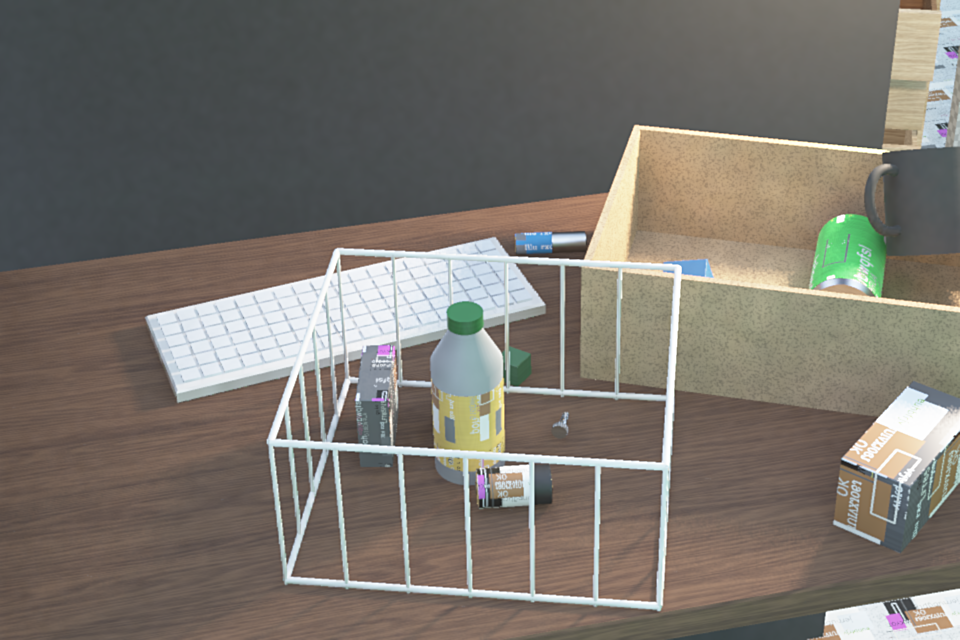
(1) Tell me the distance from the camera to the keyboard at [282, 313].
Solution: Roughly 1.70 metres.
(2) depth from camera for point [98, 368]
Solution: Roughly 1.65 metres.
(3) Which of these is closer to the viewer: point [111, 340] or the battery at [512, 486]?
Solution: The battery at [512, 486].
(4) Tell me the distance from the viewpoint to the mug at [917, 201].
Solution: Roughly 1.64 metres.
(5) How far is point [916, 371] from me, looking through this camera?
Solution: Roughly 1.53 metres.
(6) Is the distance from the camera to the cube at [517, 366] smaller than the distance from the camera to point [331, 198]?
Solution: Yes.
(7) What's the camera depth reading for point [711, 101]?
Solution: Roughly 2.05 metres.
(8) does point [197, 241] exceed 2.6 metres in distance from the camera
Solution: No.
